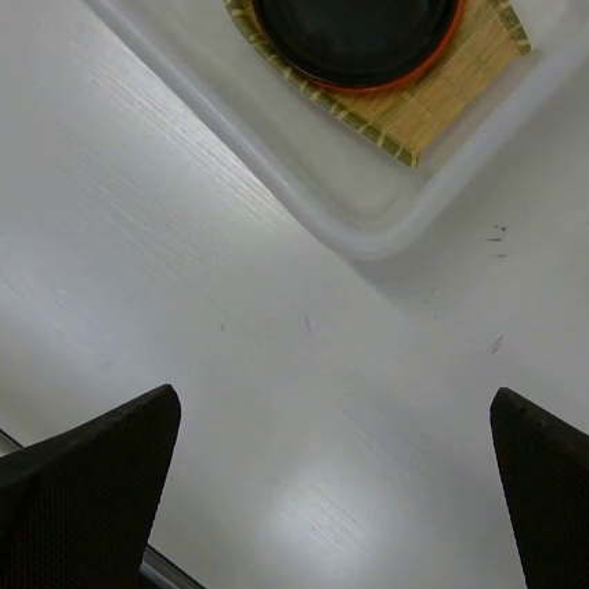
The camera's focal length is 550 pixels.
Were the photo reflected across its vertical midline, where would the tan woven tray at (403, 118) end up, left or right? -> left
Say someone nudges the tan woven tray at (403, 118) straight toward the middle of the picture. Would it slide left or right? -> left
